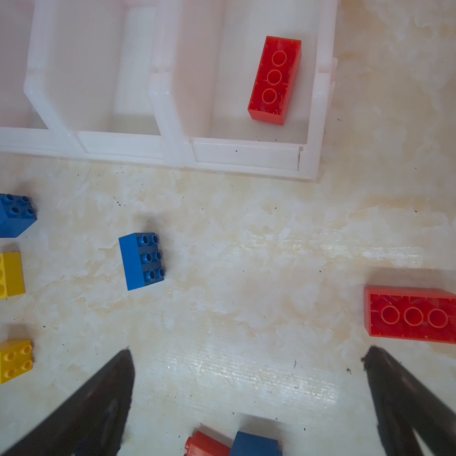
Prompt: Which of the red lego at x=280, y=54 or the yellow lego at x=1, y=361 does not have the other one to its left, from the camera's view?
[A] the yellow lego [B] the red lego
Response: A

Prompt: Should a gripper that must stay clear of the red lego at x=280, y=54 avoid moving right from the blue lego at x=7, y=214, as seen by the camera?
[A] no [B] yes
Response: B

